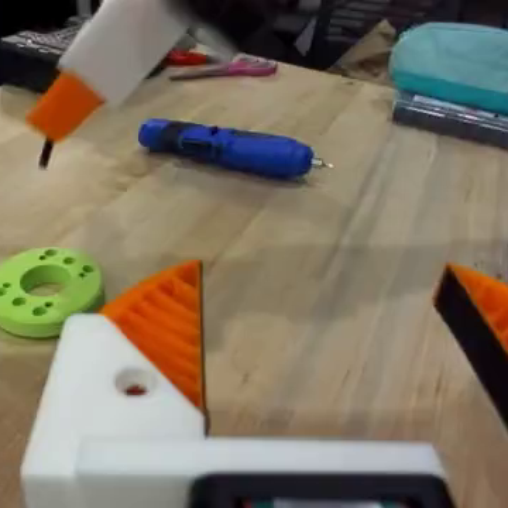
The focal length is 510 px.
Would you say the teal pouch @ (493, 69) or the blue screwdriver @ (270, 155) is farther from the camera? The teal pouch.
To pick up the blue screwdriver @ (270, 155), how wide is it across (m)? 0.043 meters.
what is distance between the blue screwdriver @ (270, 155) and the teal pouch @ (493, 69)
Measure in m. 0.395 meters.
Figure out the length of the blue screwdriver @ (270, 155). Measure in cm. 23.5 centimeters.
